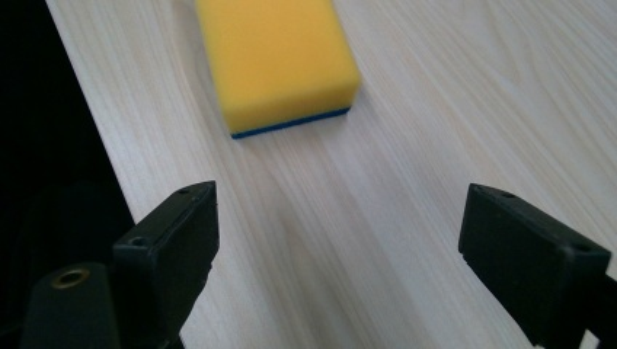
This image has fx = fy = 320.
Operator: please estimate depth for the sponge seen at <272, 58>
Use centimeters. A rough figure will do.
Robot: About 15 centimetres.
Operator: What's the z-distance of the spot at <328, 258> from the camera (centimeters)? A rough figure will do.
Robot: About 16 centimetres.
Operator: For this image, determine the depth of the spot at <274, 287>. Use centimeters. A rough figure will do.
Robot: About 16 centimetres.
Operator: Which one is more in the foreground, the spot at <480, 284> or the spot at <610, 134>?
Robot: The spot at <480, 284>.
